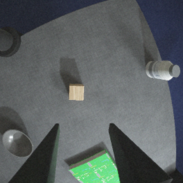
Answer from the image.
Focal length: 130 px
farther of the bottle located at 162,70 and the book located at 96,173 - The book.
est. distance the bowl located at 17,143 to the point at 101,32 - 438 millimeters.
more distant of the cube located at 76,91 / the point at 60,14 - The point at 60,14.
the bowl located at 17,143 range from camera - 365 millimeters.
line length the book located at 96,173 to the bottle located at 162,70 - 393 millimeters.
